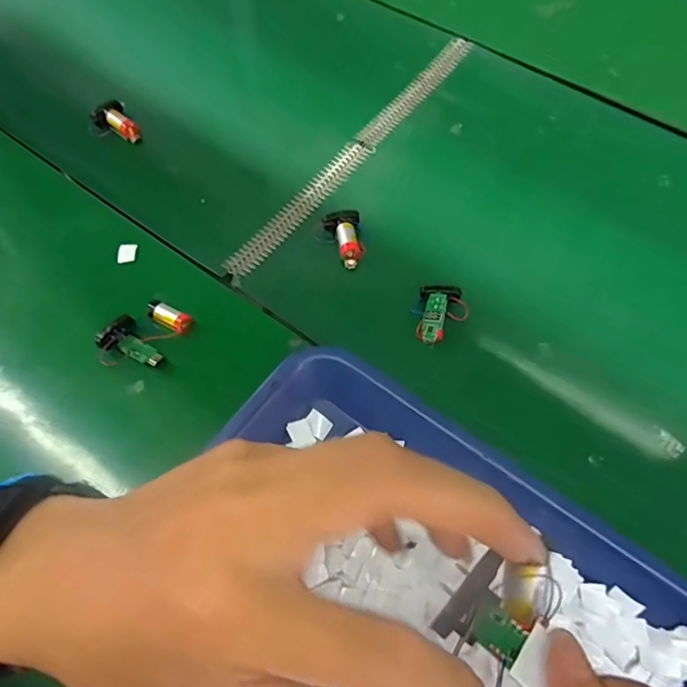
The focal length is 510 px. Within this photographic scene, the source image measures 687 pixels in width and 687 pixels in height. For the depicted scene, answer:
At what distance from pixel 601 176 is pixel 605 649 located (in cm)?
40.7

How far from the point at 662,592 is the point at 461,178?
376 millimetres

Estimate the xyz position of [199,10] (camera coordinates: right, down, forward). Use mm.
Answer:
(-214, -496, 760)

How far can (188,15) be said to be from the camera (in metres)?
0.77

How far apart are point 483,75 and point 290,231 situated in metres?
0.28

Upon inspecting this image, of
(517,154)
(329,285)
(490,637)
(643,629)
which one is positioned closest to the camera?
(490,637)

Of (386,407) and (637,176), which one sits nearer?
(386,407)

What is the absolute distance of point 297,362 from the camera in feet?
1.18

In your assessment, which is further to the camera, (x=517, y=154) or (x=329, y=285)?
(x=517, y=154)

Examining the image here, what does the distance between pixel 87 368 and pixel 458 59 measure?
1.615 feet

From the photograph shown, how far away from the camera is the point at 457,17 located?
23.56 inches

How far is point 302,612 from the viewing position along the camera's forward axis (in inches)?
4.80

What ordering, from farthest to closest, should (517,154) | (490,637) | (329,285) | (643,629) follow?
(517,154) → (329,285) → (643,629) → (490,637)

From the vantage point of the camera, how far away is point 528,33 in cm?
57.7

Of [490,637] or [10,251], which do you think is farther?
[10,251]

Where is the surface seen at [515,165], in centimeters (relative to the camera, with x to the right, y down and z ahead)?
(17.0, -17.6, 50.1)

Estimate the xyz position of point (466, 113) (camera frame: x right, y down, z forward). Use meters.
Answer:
(0.128, -0.239, 0.527)

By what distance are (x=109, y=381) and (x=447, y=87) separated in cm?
44.6

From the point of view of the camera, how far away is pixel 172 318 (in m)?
0.41

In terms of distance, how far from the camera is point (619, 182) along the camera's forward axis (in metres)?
0.49

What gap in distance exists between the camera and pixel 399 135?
514mm

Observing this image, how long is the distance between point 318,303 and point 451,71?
0.31 meters

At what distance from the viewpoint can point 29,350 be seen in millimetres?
417
